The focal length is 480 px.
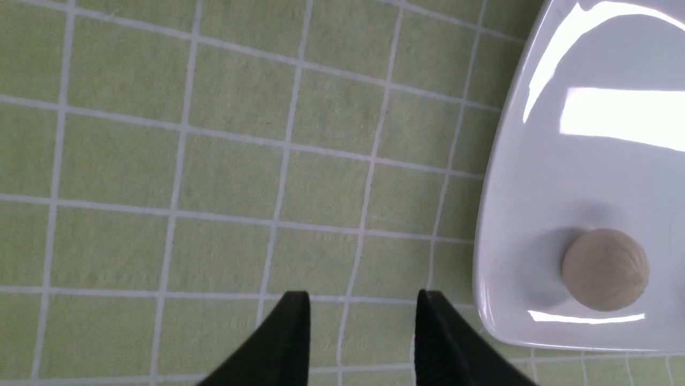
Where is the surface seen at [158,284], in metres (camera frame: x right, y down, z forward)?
(-0.089, 0.041, 0.231)

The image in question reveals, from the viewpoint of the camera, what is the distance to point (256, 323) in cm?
25.3

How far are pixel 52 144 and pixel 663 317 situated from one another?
0.406 m

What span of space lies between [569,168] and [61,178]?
0.276 meters

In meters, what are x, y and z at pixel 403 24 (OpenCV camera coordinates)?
(0.030, -0.090, 0.251)

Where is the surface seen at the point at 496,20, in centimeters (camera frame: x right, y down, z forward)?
(8.4, -10.0, 27.0)

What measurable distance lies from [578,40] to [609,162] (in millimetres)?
82

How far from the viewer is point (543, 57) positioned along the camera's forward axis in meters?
0.269

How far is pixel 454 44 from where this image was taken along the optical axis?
26.4 cm

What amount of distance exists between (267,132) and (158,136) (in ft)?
0.163

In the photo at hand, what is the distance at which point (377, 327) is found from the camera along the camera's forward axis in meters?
0.281

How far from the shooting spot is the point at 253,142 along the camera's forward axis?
234 millimetres

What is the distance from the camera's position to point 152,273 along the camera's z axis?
9.01 inches

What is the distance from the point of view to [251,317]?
0.252m

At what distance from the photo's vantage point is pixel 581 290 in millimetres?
298

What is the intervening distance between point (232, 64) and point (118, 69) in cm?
4.8

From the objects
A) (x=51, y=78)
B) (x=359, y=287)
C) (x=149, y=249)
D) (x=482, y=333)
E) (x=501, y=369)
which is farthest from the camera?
(x=482, y=333)

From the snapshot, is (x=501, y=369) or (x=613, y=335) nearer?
(x=501, y=369)

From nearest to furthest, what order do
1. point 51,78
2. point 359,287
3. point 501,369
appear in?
point 501,369 < point 51,78 < point 359,287

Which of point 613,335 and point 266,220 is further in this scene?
point 613,335

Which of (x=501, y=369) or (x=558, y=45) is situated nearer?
(x=501, y=369)

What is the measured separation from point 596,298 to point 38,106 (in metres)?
0.310

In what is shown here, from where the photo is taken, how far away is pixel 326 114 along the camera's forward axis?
245 mm
